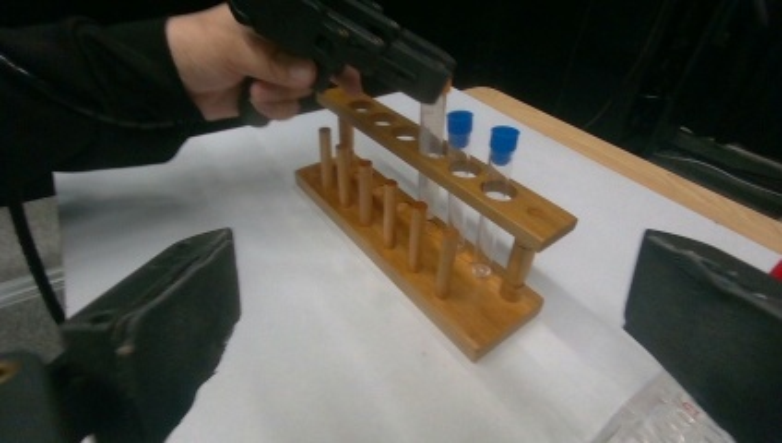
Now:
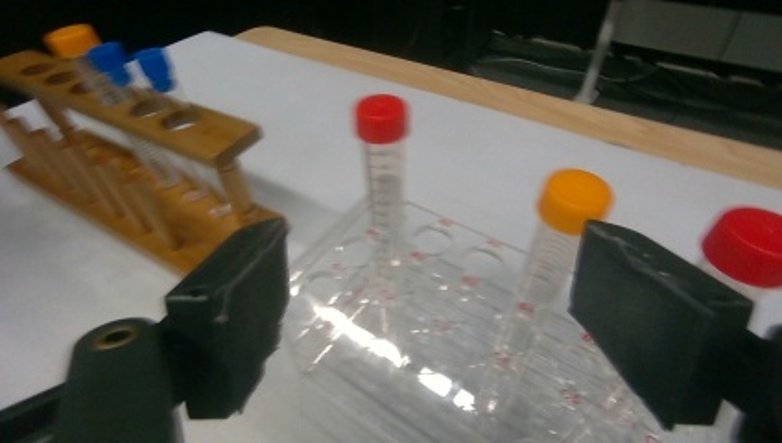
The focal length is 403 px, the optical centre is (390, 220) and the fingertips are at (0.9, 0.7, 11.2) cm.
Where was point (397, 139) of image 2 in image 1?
out of view
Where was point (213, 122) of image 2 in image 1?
[531, 202]
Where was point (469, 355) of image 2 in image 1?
out of view
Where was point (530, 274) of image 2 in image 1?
out of view
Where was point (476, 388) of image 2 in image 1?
out of view
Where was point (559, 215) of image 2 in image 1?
out of view
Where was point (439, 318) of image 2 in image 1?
out of view
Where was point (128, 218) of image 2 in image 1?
[398, 251]
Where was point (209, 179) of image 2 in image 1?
[485, 242]
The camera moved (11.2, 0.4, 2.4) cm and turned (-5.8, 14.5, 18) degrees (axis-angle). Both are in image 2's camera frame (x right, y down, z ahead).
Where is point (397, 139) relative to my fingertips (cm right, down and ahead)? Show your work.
Match in image 1: out of view, so can't triangulate
Depth by eye ≈ 15.1 cm
Right of the camera = (x - centre x) × depth / focal length = (397 - 390) × 15.1 / 403 = 0.3 cm
Down from the camera = (y - centre y) × depth / focal length = (139 - 220) × 15.1 / 403 = -3.0 cm
Offset = (right, down, depth) - fingertips = (0.3, -3.0, 15.1) - (0.9, 0.7, 11.2) = (-0.6, -3.7, 3.9) cm
Between the fingers? no
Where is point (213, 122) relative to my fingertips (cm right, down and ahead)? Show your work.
Match in image 1: (531, 202)
Lens distortion: small
With the camera's turn undone = (531, 202) rotated by (5.8, -14.5, -18) degrees = (408, 137)
Shift in x = 408 - 213 = 195 px
Pixels from centre = 408 - 390 = 18 px
Depth = (focal length × move right - pixels from centre × move ahead) / shift = (403 × 11.2 - 18 × 2.4) / 195 = (4513.6 - 43.2) / 195 = 4470.4 / 195 = 22.9 cm
Right of the camera = (x - centre x) × depth / focal length = (213 - 390) × 22.9 / 403 = -10.1 cm
Down from the camera = (y - centre y) × depth / focal length = (122 - 220) × 22.9 / 403 = -5.6 cm
Offset = (right, down, depth) - fingertips = (-10.1, -5.6, 22.9) - (0.9, 0.7, 11.2) = (-11.0, -6.3, 11.7) cm
Between the fingers? no
